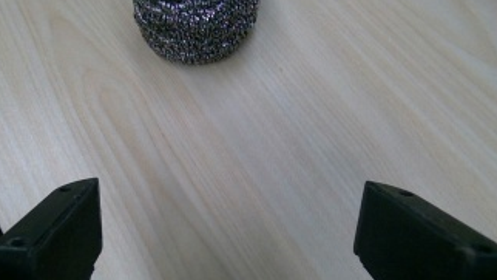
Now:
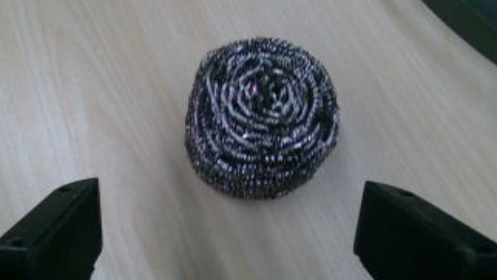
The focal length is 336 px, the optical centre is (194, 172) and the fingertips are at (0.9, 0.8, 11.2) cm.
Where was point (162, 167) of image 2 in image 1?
[122, 54]
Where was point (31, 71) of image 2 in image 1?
out of view
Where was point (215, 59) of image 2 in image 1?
out of view
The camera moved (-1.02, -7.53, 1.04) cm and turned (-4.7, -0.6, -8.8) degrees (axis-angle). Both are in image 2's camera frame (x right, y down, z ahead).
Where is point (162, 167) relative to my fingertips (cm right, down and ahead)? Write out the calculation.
Same point in image 1: (122, 54)
Lens distortion: small
With the camera's turn undone = (122, 54) rotated by (4.7, 0.6, 8.8) degrees = (145, 13)
Parallax in y = 13 - 167 = -154 px
Pixels from centre = 13 - 172 = -159 px
Depth = (focal length * move down - pixels from centre * move ahead) / parallax = (336 * (-7.53) - (-159) * 1.04) / (-154) = (-2530.08 - (-165.36)) / (-154) = -2364.72 / (-154) = 15.4 cm
Right of the camera = (x - centre x) * depth / focal length = (162 - 194) * 15.4 / 336 = -1.5 cm
Down from the camera = (y - centre y) * depth / focal length = (167 - 172) * 15.4 / 336 = -0.2 cm
Offset = (right, down, depth) - fingertips = (-1.5, -0.2, 15.4) - (0.9, 0.8, 11.2) = (-2.4, -1.0, 4.2) cm
Would closing now pinch that exact spot? no
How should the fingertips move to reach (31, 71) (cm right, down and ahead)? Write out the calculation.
Same point in image 1: out of view, so can't triangulate
Depth by eye: about 15.9 cm
Right of the camera = (x - centre x) * depth / focal length = (31 - 194) * 15.9 / 336 = -7.7 cm
Down from the camera = (y - centre y) * depth / focal length = (71 - 172) * 15.9 / 336 = -4.8 cm
Offset = (right, down, depth) - fingertips = (-7.7, -4.8, 15.9) - (0.9, 0.8, 11.2) = (-8.6, -5.6, 4.7) cm
Would closing now pinch that exact spot? no
